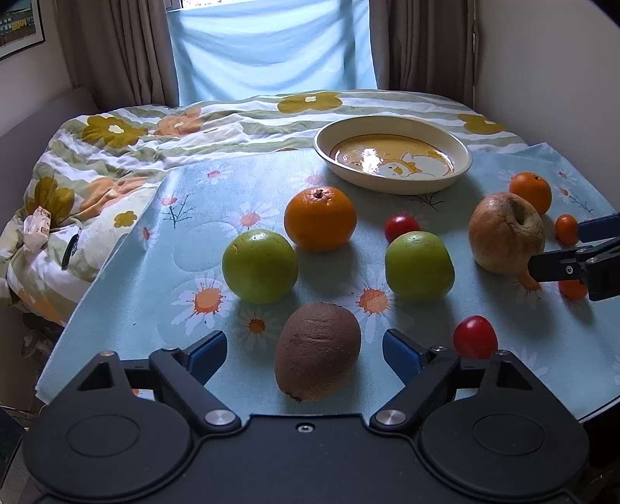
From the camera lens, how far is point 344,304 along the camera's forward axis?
0.22m

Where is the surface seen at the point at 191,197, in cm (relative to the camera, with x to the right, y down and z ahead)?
(-14.5, -9.1, 34.2)

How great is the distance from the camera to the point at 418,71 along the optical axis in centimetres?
119.8

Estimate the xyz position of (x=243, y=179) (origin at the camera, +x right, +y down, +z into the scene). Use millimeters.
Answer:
(-80, -116, 356)

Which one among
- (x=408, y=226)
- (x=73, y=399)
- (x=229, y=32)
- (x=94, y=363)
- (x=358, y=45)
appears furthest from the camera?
(x=358, y=45)

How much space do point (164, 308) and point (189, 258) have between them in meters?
0.06

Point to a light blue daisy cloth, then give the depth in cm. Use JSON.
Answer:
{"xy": [186, 248], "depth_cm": 27.8}

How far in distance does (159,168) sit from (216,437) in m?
1.02

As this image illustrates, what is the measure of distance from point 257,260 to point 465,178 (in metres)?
0.29

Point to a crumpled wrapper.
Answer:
(37, 231)

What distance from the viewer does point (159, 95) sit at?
128.1cm

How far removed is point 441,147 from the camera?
35.1cm

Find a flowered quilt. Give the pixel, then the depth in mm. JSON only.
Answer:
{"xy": [116, 155], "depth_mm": 899}

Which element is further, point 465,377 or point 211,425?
point 465,377

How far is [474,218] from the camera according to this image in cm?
20.7

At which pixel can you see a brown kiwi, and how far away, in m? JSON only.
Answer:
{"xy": [318, 351], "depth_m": 0.157}

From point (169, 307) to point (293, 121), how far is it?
906 millimetres

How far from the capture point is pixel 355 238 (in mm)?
264

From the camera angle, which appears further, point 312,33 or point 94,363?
point 312,33

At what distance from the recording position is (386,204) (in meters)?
0.29

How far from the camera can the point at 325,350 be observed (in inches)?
6.19
